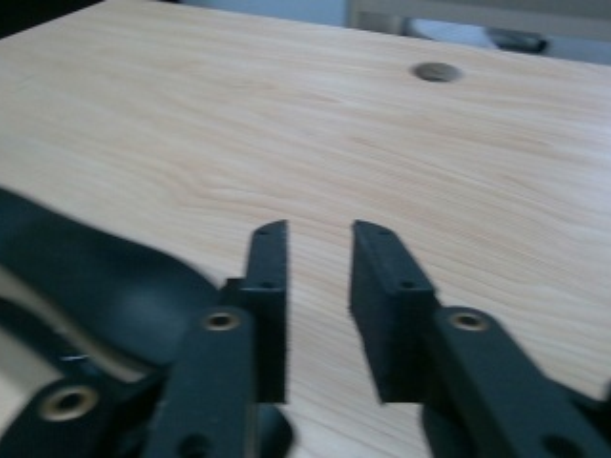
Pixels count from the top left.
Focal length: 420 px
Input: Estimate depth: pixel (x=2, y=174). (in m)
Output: 0.316 meters
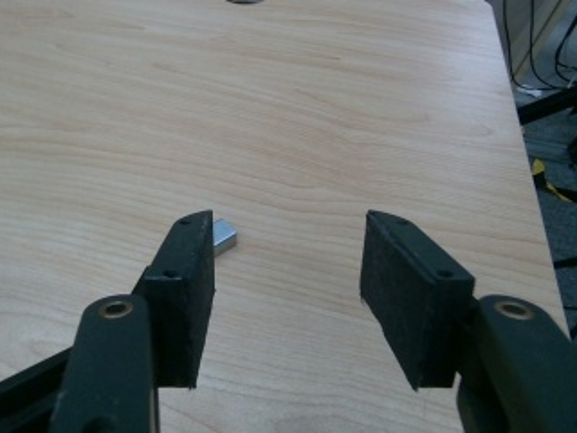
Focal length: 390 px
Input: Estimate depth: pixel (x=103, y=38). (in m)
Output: 0.322 meters
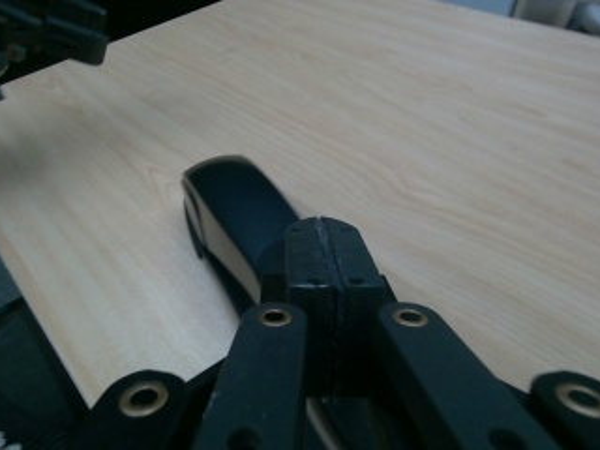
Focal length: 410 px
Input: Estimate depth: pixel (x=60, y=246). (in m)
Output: 0.287 meters
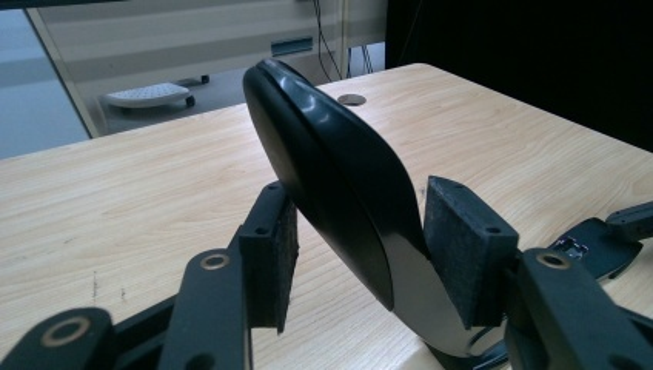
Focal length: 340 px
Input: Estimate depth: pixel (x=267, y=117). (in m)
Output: 0.076 meters
